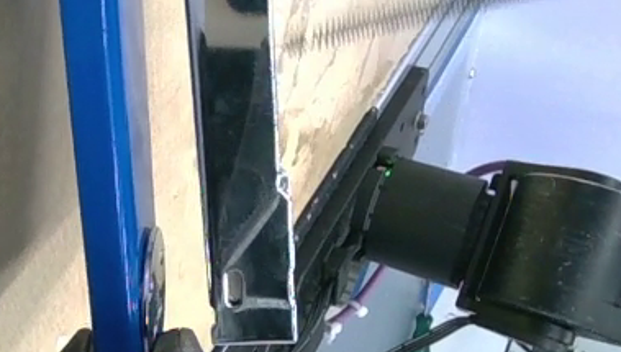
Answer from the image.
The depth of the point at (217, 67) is 13.2 cm.
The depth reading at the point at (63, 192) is 16.2 cm.
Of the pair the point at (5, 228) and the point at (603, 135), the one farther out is the point at (603, 135).
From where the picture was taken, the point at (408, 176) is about 40.1 cm away.
